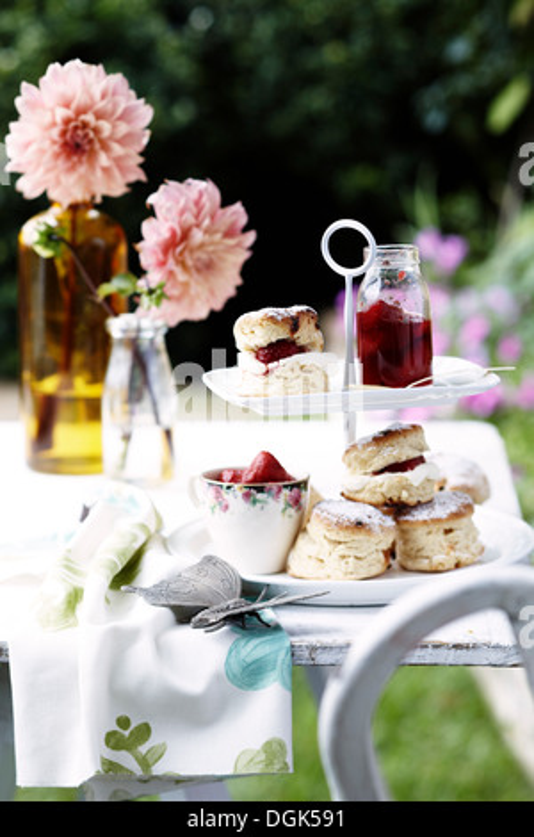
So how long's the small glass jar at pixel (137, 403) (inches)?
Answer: That's around 5.3 inches.
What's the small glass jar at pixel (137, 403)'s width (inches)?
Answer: Looks like 2.4 inches.
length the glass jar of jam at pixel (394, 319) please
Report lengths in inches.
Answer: I'd say 3.5 inches.
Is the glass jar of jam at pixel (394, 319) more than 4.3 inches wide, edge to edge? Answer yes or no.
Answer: no
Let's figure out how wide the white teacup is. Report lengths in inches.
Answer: Roughly 2.7 inches.
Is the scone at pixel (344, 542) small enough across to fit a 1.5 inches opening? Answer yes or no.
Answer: no
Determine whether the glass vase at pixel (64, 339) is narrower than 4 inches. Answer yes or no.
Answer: yes
